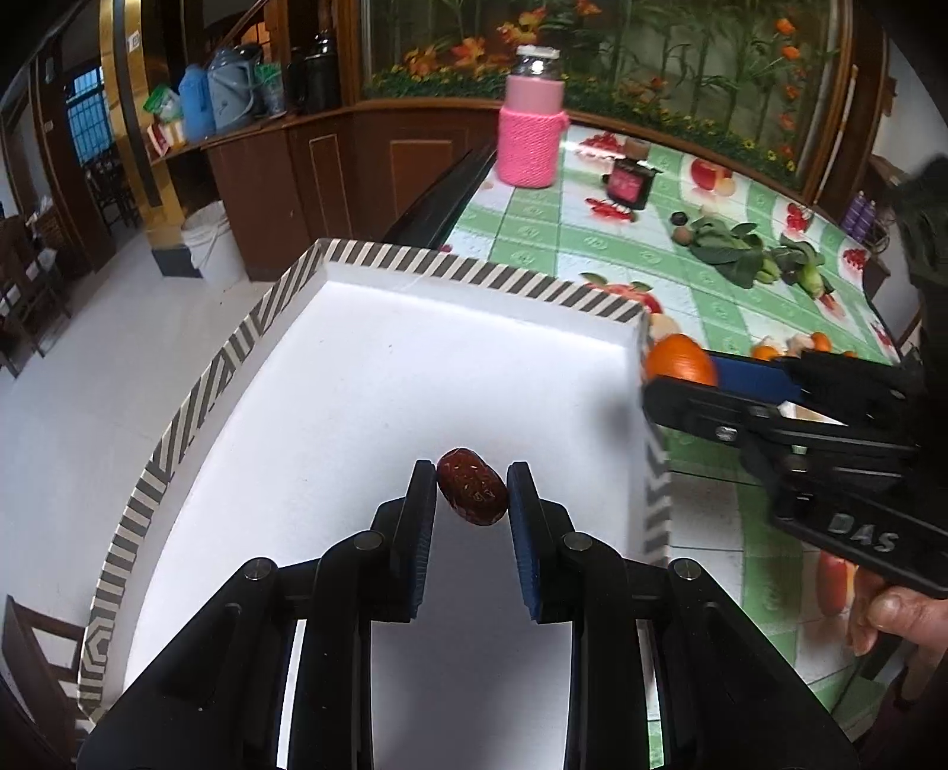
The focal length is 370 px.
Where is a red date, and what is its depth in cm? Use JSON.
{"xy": [473, 495], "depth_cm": 11.2}
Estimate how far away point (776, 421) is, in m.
0.077
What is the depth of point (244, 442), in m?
0.167
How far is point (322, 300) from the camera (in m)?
0.234
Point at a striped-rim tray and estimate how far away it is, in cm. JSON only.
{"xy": [474, 274], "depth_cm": 22.1}
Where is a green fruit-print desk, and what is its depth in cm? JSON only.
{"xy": [599, 246], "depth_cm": 32.6}
